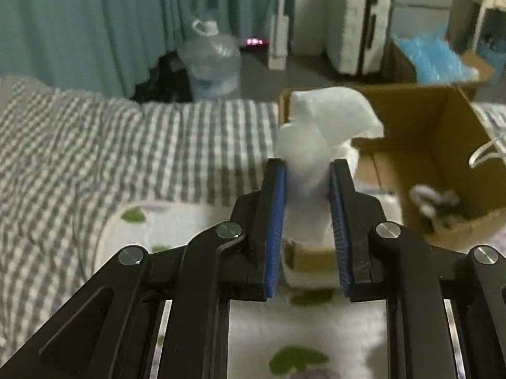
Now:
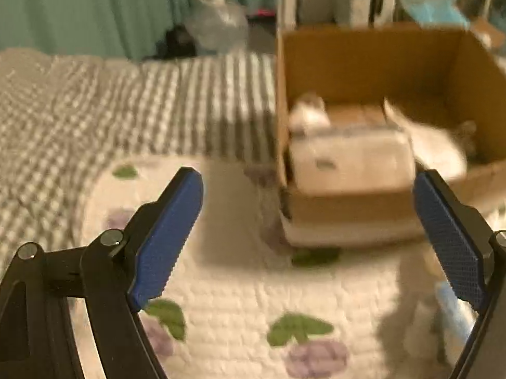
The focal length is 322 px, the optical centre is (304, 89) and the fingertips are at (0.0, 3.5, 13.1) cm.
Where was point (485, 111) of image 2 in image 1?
[469, 170]
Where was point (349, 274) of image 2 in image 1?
[341, 312]
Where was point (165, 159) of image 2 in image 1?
[171, 205]
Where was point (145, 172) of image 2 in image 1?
[153, 216]
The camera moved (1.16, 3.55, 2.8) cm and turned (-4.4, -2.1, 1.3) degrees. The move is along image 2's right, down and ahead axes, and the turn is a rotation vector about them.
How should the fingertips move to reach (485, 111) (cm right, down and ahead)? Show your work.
In image 1: (469, 170)
Lens distortion: too large to triangulate
Depth ≈ 29.9 cm
Right of the camera ≈ 19.1 cm
Down from the camera ≈ 2.4 cm
From the fingertips = (right, down, depth) - fingertips = (19.1, 2.4, 29.9) - (0.0, 3.5, 13.1) = (19.1, -1.1, 16.8) cm
Would the fingertips close on that exact spot? no
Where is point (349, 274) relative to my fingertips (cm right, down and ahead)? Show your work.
In image 1: (341, 312)
Lens distortion: too large to triangulate
Depth ≈ 24.0 cm
Right of the camera ≈ 3.8 cm
Down from the camera ≈ 15.8 cm
From the fingertips = (right, down, depth) - fingertips = (3.8, 15.8, 24.0) - (0.0, 3.5, 13.1) = (3.8, 12.3, 10.9) cm
Would the fingertips close on that exact spot? no
